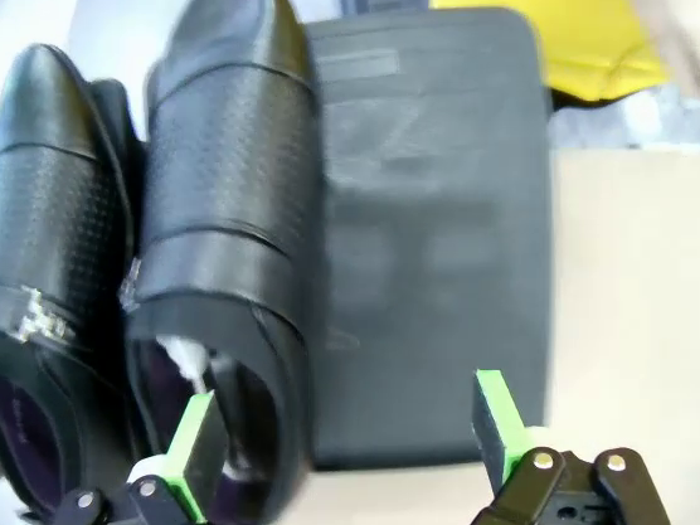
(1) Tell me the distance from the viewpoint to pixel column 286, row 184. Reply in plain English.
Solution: 17.3 centimetres, roughly.
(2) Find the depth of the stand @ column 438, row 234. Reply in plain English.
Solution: Estimated at 22.6 centimetres.
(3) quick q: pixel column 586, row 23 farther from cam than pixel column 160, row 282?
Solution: Yep.
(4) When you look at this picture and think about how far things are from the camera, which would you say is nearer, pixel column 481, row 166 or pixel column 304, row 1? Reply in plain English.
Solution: Pixel column 481, row 166 is closer to the camera.
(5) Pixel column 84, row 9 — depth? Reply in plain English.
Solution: Roughly 146.8 centimetres from the viewpoint.
